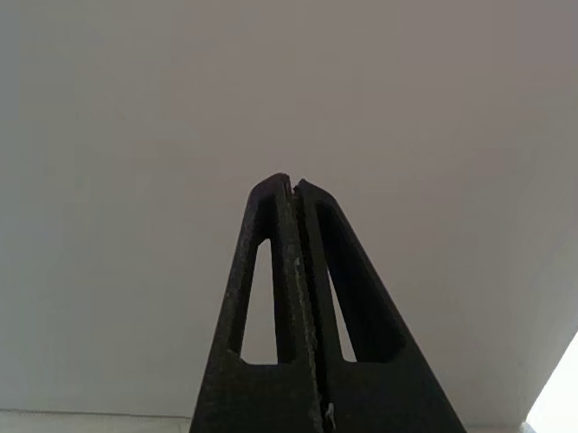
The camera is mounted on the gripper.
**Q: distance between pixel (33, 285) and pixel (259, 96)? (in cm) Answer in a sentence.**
The vector from pixel (33, 285) to pixel (259, 96) has a length of 36.0 cm.

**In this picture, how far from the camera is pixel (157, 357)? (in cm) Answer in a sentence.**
The range from the camera to pixel (157, 357) is 73.4 cm.

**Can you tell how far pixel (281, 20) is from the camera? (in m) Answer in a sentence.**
Seen from the camera, pixel (281, 20) lies at a depth of 0.450 m.

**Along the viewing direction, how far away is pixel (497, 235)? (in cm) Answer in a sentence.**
The z-distance from the camera to pixel (497, 235) is 62.0 cm.

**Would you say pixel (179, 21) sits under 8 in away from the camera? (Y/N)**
N

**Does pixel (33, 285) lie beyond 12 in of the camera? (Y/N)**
Y

